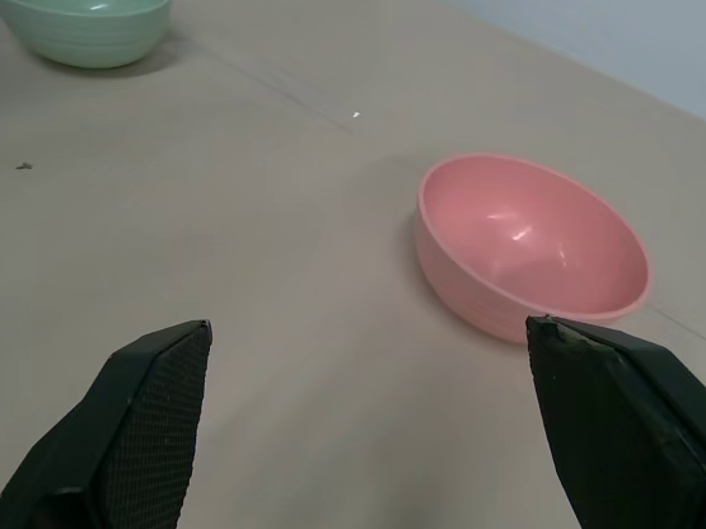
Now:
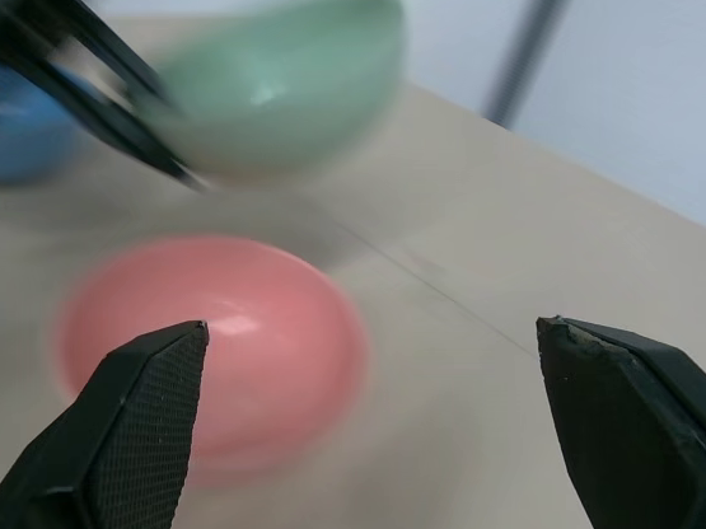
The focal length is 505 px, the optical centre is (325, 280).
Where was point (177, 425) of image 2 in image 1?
on the gripper
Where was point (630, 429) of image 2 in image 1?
on the gripper
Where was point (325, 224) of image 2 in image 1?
[189, 53]
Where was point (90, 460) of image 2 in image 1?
on the gripper
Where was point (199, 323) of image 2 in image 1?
on the gripper
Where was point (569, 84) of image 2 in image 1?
out of view
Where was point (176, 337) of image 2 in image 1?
on the gripper
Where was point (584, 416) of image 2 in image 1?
on the gripper
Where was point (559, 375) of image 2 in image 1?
on the gripper
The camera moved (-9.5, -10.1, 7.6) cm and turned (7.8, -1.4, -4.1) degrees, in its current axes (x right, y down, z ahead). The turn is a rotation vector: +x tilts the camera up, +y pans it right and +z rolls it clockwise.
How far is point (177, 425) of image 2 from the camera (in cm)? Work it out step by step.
Same point in image 1: it moves with the camera, so can't triangulate
Depth by eye ≈ 8.3 cm
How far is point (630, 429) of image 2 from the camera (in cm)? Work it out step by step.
Same point in image 1: it moves with the camera, so can't triangulate
Depth by eye ≈ 6.9 cm
